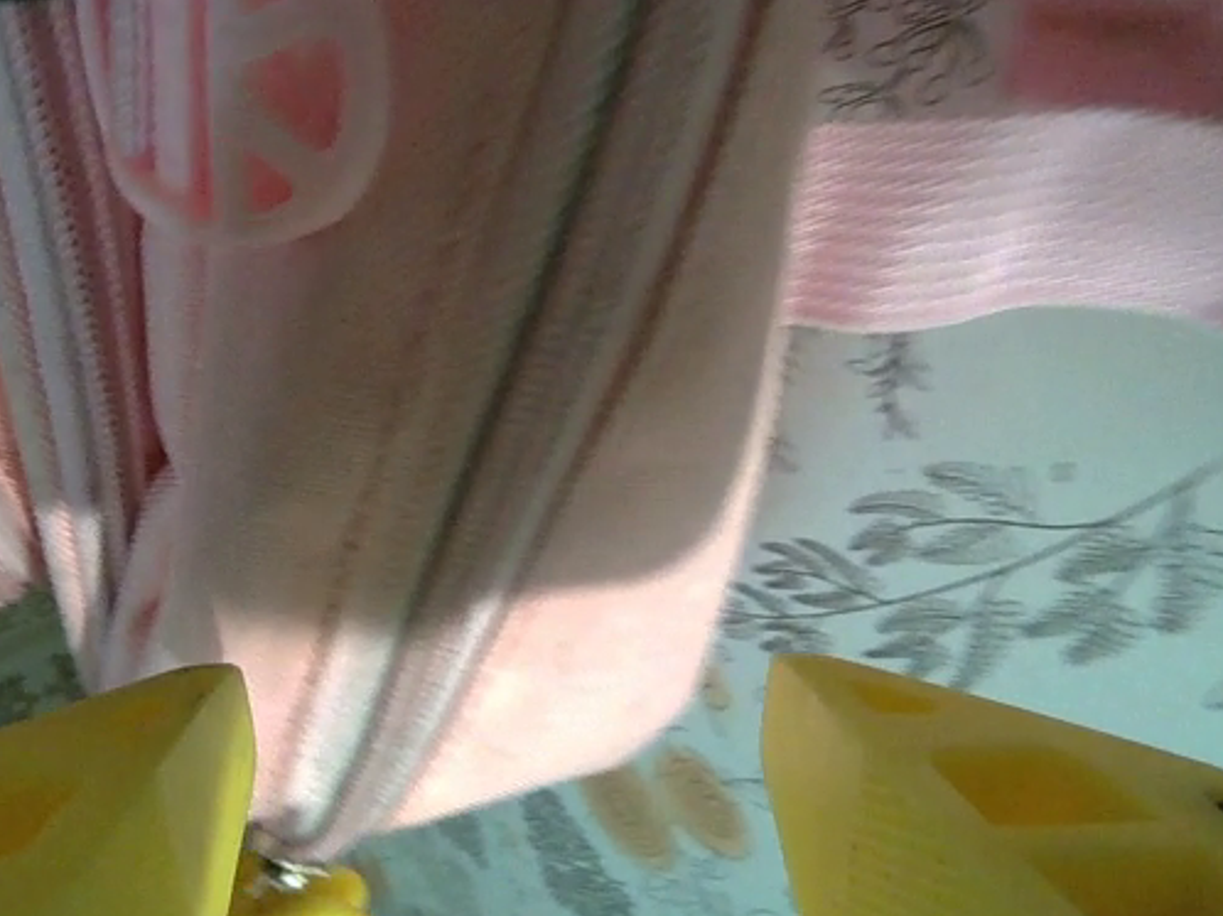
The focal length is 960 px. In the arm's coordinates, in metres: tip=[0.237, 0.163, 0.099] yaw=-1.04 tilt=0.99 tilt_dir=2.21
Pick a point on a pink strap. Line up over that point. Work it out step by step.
Pink strap: pixel (1030, 229)
Going straight down, the gripper lands at: (1012, 410)
Gap right in the picture ≈ -0.005 m
Gap up in the picture ≈ 0.026 m
Picture right, in the arm's axes = (cos(yaw), sin(yaw)) = (cos(-1.04), sin(-1.04)) = (0.506, -0.862)
Picture up, in the arm's axes = (-sin(yaw), cos(yaw)) = (0.862, 0.506)
Move = gap right × picture right + gap up × picture up = -0.005 × (0.506, -0.862) + 0.026 × (0.862, 0.506) = (0.020, 0.017) m
Target = tip + move = (0.237, 0.163) + (0.020, 0.017) = (0.257, 0.180) m
Length of the move = √(0.020² + 0.017²) = 0.026 m
Lined up before the move (within 0.02 m)? 0.026 ≥ 0.02, so no
